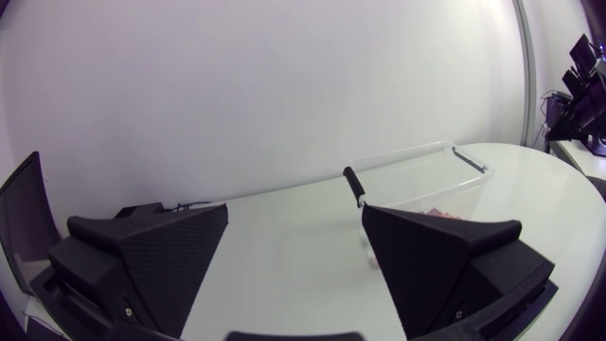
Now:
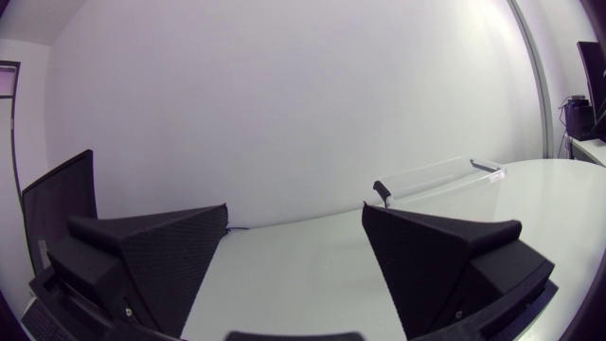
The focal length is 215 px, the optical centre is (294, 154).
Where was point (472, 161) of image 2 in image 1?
[454, 149]
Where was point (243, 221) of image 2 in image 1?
[201, 196]
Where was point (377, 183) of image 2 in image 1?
[347, 169]
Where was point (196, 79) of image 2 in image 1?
[142, 43]
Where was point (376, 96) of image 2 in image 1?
[346, 59]
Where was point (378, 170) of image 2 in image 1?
[344, 140]
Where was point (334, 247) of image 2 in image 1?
[298, 229]
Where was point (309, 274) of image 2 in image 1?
[272, 263]
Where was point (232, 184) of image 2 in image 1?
[186, 157]
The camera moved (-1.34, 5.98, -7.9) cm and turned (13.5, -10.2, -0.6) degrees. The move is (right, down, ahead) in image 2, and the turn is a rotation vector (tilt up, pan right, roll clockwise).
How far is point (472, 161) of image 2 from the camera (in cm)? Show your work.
In image 1: (454, 149)
Lens distortion: too large to triangulate
Depth ≈ 40.5 cm
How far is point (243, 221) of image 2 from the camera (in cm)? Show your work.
In image 1: (201, 196)
Lens distortion: too large to triangulate
Depth ≈ 81.6 cm
